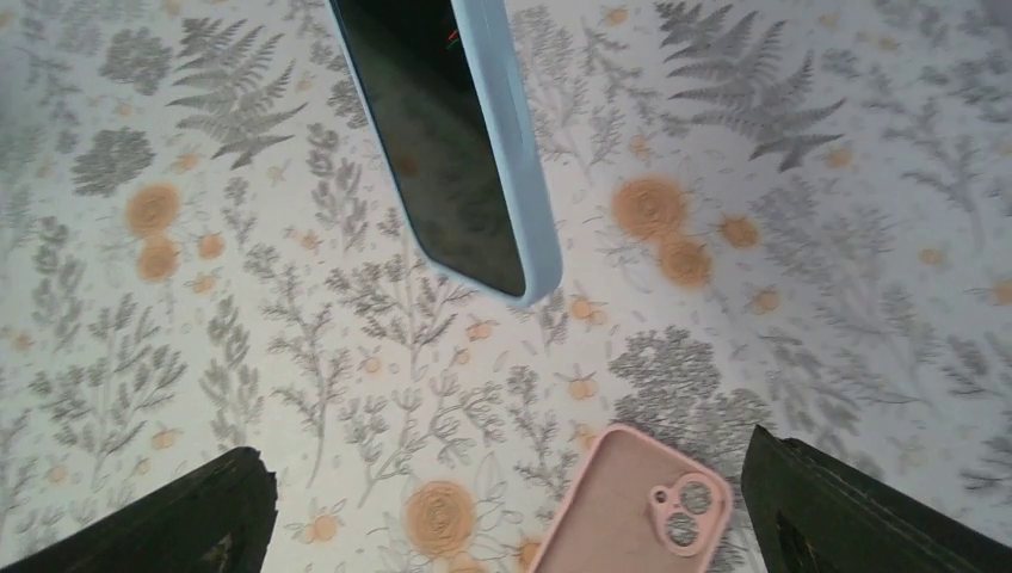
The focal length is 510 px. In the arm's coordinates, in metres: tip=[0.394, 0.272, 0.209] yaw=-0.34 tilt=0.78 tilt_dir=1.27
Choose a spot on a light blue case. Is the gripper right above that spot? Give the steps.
Light blue case: pixel (486, 26)
Where the gripper would land: (540, 473)
Error right in the image ≈ -0.004 m
Error up in the image ≈ 0.084 m
Image right, in the arm's axes = (cos(yaw), sin(yaw)) = (cos(-0.34), sin(-0.34)) = (0.943, -0.333)
Image up, in the arm's axes = (-sin(yaw), cos(yaw)) = (0.333, 0.943)
Move = error right · image right + error up · image up = -0.004 · (0.943, -0.333) + 0.084 · (0.333, 0.943) = (0.024, 0.081) m
Target = tip + move = (0.394, 0.272) + (0.024, 0.081) = (0.418, 0.353) m
Distance to move = √(0.024² + 0.081²) = 0.084 m
Lined up (within 0.02 m)? 0.084 ≥ 0.02, so no
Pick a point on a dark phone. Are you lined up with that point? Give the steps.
Dark phone: pixel (402, 36)
Where the gripper would land: (540, 473)
Error right in the image ≈ -0.026 m
Error up in the image ≈ 0.098 m
Image right, in the arm's axes = (cos(yaw), sin(yaw)) = (cos(-0.34), sin(-0.34)) = (0.943, -0.333)
Image up, in the arm's axes = (-sin(yaw), cos(yaw)) = (0.333, 0.943)
Move = error right · image right + error up · image up = -0.026 · (0.943, -0.333) + 0.098 · (0.333, 0.943) = (0.008, 0.101) m
Target = tip + move = (0.394, 0.272) + (0.008, 0.101) = (0.402, 0.373) m
Distance to move = √(0.008² + 0.101²) = 0.101 m
Lined up (within 0.02 m)? 0.101 ≥ 0.02, so no
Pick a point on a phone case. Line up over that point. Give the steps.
Phone case: pixel (645, 512)
Where the gripper would land: (540, 473)
Error right in the image ≈ 0.055 m
Error up in the image ≈ -0.020 m
Image right, in the arm's axes = (cos(yaw), sin(yaw)) = (cos(-0.34), sin(-0.34)) = (0.943, -0.333)
Image up, in the arm's axes = (-sin(yaw), cos(yaw)) = (0.333, 0.943)
Move = error right · image right + error up · image up = 0.055 · (0.943, -0.333) + (-0.020) · (0.333, 0.943) = (0.045, -0.037) m
Target = tip + move = (0.394, 0.272) + (0.045, -0.037) = (0.439, 0.235) m
Distance to move = √(0.045² + (-0.037)²) = 0.058 m
Lined up before the move (within 0.02 m)? 0.058 ≥ 0.02, so no
